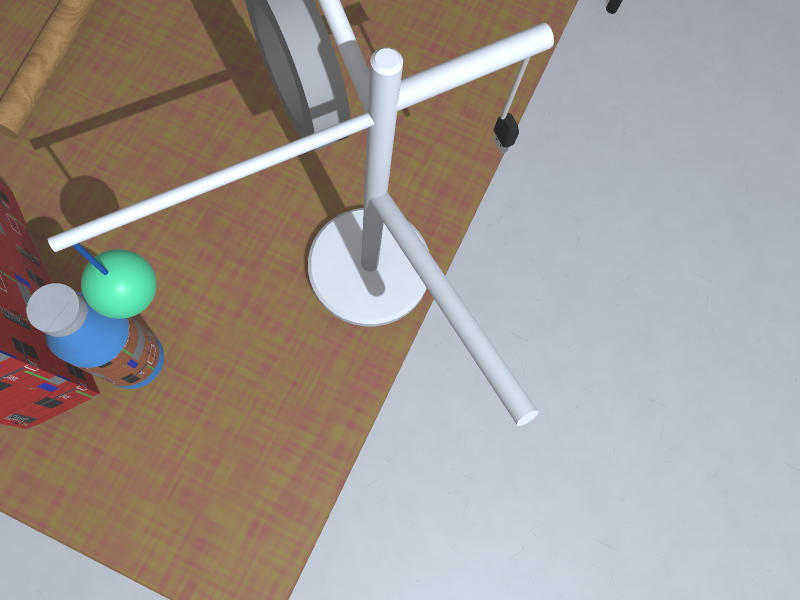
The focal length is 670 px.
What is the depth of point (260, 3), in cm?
39.4
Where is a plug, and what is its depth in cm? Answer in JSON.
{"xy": [505, 132], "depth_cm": 42.6}
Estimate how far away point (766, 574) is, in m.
1.314
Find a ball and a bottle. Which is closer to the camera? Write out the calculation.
Ball: at (119, 284), depth ≈ 36.3 cm
Bottle: at (95, 338), depth ≈ 42.7 cm
Depths: 36.3 < 42.7
Closer: ball
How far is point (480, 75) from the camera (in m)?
0.345
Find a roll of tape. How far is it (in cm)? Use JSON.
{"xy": [304, 62], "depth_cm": 37.6}
